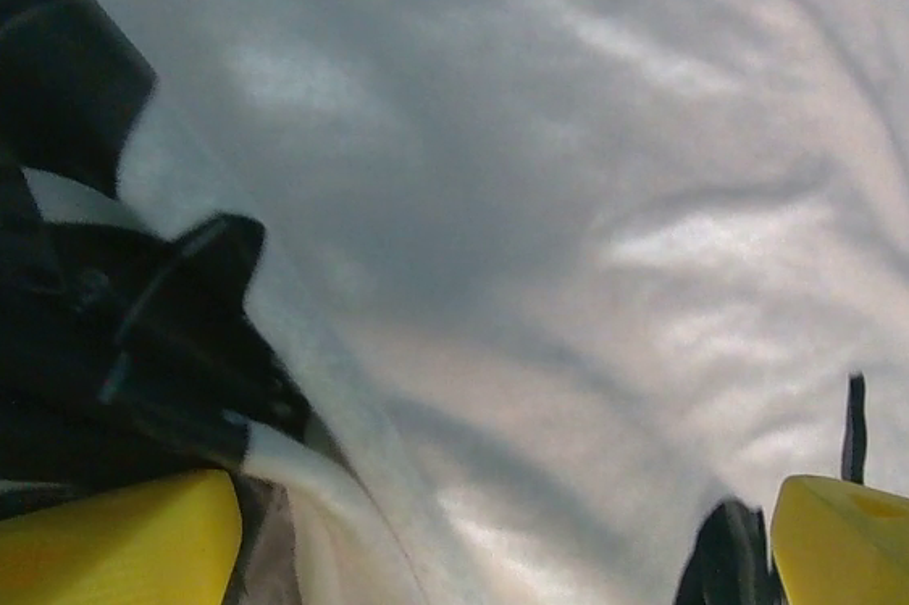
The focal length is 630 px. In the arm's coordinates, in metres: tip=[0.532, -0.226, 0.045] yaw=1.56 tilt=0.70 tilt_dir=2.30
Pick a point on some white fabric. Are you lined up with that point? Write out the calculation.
White fabric: at (619, 166)
Going straight down, the gripper lands at: (431, 458)
Offset right in the image ≈ 0.042 m
Offset up in the image ≈ 0.056 m
Image right, in the arm's axes = (cos(yaw), sin(yaw)) = (cos(1.56), sin(1.56)) = (0.011, 1.000)
Image up, in the arm's axes = (-sin(yaw), cos(yaw)) = (-1.000, 0.011)
Move = offset right × image right + offset up × image up = 0.042 × (0.011, 1.000) + 0.056 × (-1.000, 0.011) = (-0.056, 0.043) m
New position = tip + move = (0.532, -0.226) + (-0.056, 0.043) = (0.476, -0.183) m
Length of the move = √((-0.056)² + 0.043²) = 0.071 m
Lined up (within 0.02 m)? 0.071 ≥ 0.02, so no
